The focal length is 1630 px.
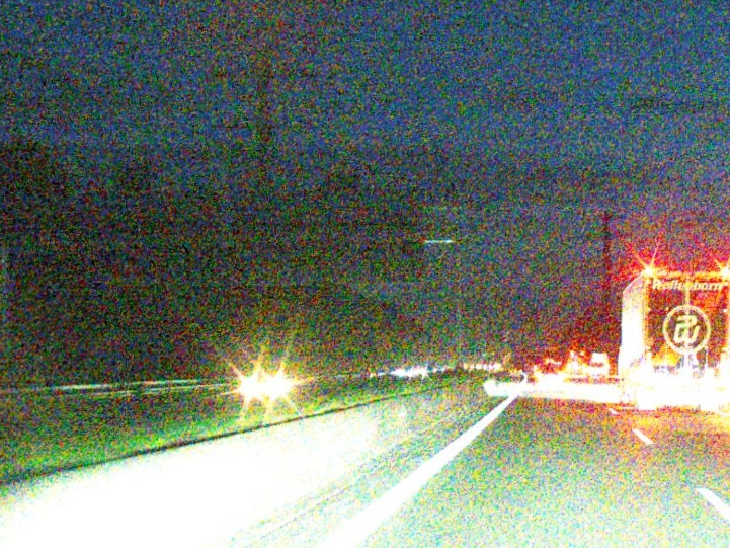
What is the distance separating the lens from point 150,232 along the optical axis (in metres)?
80.2

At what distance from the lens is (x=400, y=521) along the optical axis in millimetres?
16299

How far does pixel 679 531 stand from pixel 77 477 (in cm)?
647

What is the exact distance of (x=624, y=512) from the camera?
17.0m

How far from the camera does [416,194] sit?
79.5 m

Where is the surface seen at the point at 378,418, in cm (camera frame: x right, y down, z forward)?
(22, 238, 2830)

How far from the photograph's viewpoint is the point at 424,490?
20.2 metres

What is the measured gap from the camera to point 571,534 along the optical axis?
14910 mm

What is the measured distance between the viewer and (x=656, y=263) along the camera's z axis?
1784 inches

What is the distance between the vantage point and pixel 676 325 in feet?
148

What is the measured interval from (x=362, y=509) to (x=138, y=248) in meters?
63.4

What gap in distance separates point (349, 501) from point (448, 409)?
2690 cm

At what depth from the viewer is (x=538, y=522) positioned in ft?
52.9

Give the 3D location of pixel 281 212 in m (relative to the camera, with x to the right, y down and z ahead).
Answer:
(-3.91, -2.78, 80.05)

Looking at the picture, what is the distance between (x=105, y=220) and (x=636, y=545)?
220 ft

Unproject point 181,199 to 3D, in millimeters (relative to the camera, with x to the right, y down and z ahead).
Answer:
(-8644, -3376, 80536)

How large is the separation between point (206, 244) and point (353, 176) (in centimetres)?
767
